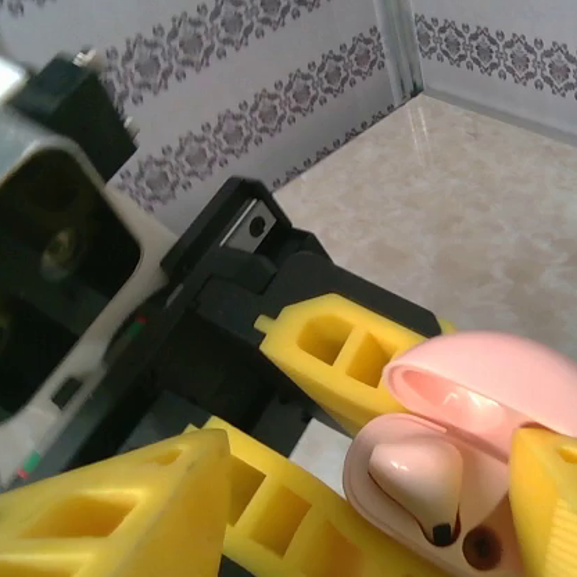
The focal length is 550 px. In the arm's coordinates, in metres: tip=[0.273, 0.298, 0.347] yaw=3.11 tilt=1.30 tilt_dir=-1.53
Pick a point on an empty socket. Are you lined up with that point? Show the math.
Empty socket: pixel (483, 548)
Spot straight below the gripper: (374, 462)
Gap right in the picture: about 0.016 m
Gap up in the picture: about -0.011 m
Picture right, in the arm's axes = (cos(yaw), sin(yaw)) = (cos(3.11), sin(3.11)) = (-1.000, 0.032)
Picture up, in the arm's axes = (-sin(yaw), cos(yaw)) = (-0.032, -1.000)
Move = gap right * picture right + gap up * picture up = 0.016 * (-1.000, 0.032) + (-0.011) * (-0.032, -1.000) = (-0.016, 0.012) m
New position = tip + move = (0.273, 0.298) + (-0.016, 0.012) = (0.257, 0.310) m
Distance to move = sqrt((-0.016)^2 + 0.012^2) = 0.02000 m
Lined up (within 0.02 m)? 0.02000 >= 0.02, so no
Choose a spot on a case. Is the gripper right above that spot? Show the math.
Case: pixel (506, 397)
Spot straight below the gripper: (374, 462)
Gap right in the picture: about 0.025 m
Gap up in the picture: about 0.004 m
Picture right, in the arm's axes = (cos(yaw), sin(yaw)) = (cos(3.11), sin(3.11)) = (-1.000, 0.032)
Picture up, in the arm's axes = (-sin(yaw), cos(yaw)) = (-0.032, -1.000)
Move = gap right * picture right + gap up * picture up = 0.025 * (-1.000, 0.032) + 0.004 * (-0.032, -1.000) = (-0.025, -0.003) m
New position = tip + move = (0.273, 0.298) + (-0.025, -0.003) = (0.248, 0.295) m
Distance to move = sqrt((-0.025)^2 + (-0.003)^2) = 0.025 m
Lined up (within 0.02 m)? 0.025 >= 0.02, so no
